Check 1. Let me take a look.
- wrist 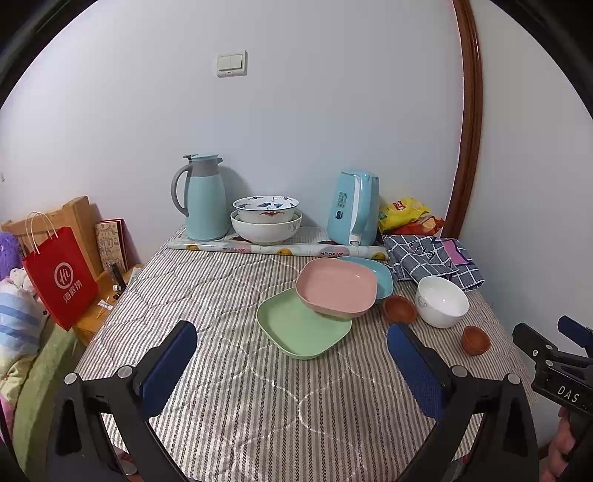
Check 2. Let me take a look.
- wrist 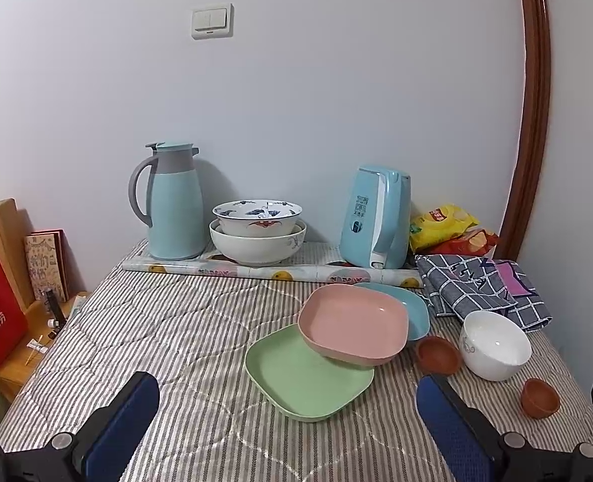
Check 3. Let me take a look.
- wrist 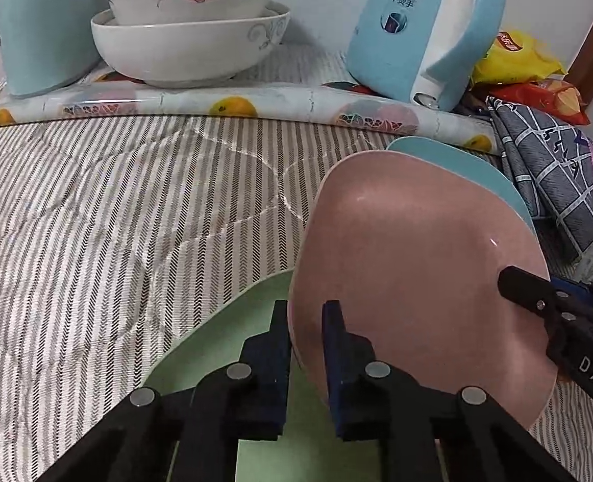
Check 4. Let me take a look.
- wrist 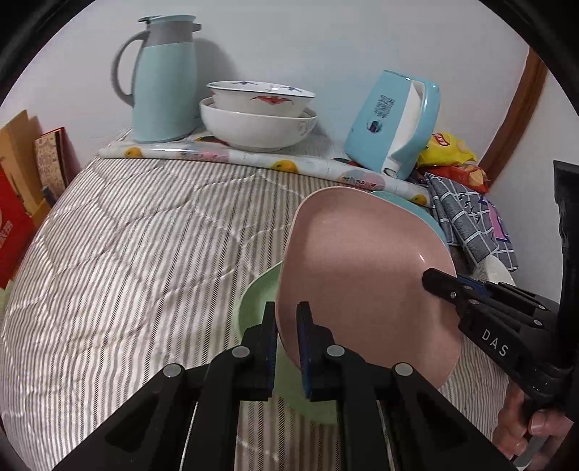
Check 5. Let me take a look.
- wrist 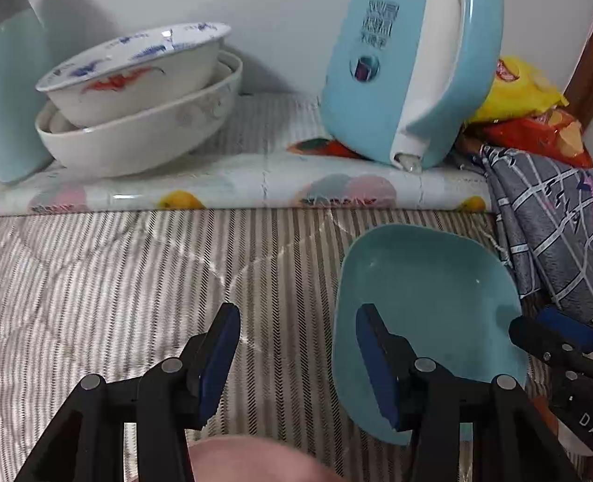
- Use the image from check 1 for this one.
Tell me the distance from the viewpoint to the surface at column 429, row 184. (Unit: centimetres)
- 67.1 centimetres
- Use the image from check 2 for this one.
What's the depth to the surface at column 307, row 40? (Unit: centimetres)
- 57.0 centimetres
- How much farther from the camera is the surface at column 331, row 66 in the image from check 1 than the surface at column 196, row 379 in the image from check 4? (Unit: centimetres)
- 41.7 centimetres
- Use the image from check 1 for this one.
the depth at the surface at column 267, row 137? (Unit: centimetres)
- 60.1 centimetres
